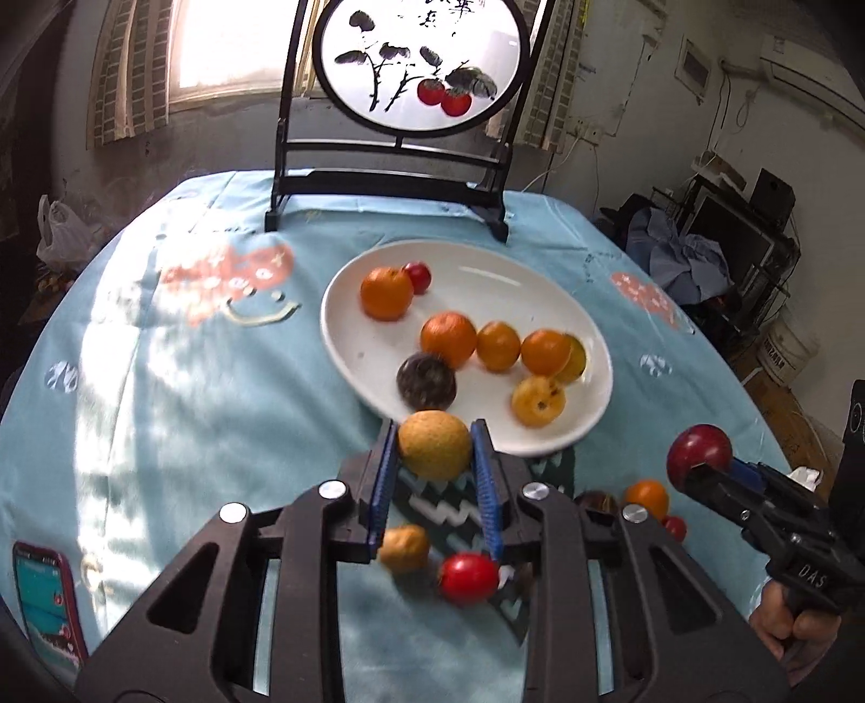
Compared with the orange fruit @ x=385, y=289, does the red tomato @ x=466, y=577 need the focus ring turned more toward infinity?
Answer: no
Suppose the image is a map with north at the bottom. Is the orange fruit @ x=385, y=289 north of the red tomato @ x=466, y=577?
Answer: no
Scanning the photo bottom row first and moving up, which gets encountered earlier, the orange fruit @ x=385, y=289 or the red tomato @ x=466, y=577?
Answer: the red tomato
